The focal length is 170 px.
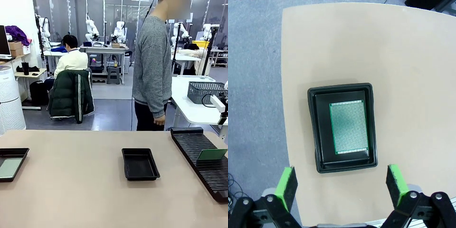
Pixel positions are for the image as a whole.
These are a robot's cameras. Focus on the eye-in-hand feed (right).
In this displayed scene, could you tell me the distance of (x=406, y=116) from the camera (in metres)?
0.41

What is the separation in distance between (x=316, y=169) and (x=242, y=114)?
112.2 centimetres

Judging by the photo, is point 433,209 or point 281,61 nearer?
point 433,209

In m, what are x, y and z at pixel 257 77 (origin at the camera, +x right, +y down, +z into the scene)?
(-0.666, -0.287, 1.214)

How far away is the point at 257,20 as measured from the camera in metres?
1.17

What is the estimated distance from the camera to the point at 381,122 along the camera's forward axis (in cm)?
40.2

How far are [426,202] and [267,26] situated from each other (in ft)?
4.89

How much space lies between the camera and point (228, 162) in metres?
1.24

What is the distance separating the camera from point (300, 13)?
37.1 centimetres

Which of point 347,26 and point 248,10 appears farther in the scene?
point 248,10

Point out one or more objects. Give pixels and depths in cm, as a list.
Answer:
- black tray [314, 129]: 35.9 cm
- board [349, 126]: 39.4 cm

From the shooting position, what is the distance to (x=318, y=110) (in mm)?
385

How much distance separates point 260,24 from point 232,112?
2.533 ft

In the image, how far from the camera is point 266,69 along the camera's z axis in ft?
3.99

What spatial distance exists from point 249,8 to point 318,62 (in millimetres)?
1346

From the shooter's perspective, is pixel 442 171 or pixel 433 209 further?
pixel 442 171

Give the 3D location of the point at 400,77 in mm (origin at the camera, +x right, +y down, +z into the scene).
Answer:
(145, -91, 400)

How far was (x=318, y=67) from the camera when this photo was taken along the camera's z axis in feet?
1.26
